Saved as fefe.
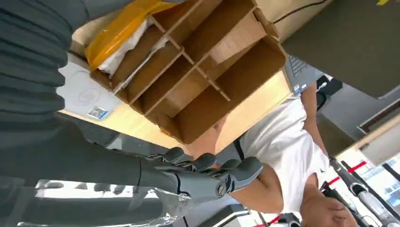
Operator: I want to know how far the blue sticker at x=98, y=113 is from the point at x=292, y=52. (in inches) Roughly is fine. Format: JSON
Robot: {"estimate_in": 16}
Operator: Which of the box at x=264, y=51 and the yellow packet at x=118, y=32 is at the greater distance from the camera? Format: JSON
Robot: {"estimate": "box"}
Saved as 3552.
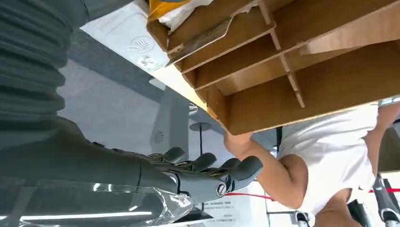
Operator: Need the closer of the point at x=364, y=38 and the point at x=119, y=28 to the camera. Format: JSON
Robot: {"estimate": "point at x=364, y=38"}
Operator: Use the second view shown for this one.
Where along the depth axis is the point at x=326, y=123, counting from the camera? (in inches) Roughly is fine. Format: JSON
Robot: {"estimate_in": 30}
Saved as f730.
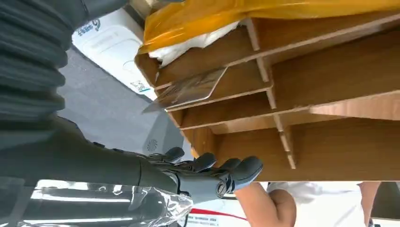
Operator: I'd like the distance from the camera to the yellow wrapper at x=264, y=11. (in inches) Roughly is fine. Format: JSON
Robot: {"estimate_in": 5}
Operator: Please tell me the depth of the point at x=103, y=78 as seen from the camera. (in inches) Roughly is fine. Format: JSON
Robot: {"estimate_in": 66}
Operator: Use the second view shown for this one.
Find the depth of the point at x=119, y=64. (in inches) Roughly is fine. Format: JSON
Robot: {"estimate_in": 59}
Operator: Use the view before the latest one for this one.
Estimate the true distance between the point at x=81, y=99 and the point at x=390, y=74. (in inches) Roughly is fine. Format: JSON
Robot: {"estimate_in": 85}
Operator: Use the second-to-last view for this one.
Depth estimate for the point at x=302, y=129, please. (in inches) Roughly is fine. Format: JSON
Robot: {"estimate_in": 31}
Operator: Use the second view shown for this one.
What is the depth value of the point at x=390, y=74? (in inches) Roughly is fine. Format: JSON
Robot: {"estimate_in": 8}
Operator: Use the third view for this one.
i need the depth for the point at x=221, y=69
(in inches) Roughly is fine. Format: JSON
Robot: {"estimate_in": 6}
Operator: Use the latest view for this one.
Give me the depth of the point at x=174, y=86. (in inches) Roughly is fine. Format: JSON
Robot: {"estimate_in": 7}
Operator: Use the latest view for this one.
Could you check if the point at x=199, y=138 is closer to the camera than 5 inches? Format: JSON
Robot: {"estimate": false}
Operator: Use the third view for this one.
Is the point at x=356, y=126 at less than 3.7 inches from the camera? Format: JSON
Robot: {"estimate": false}
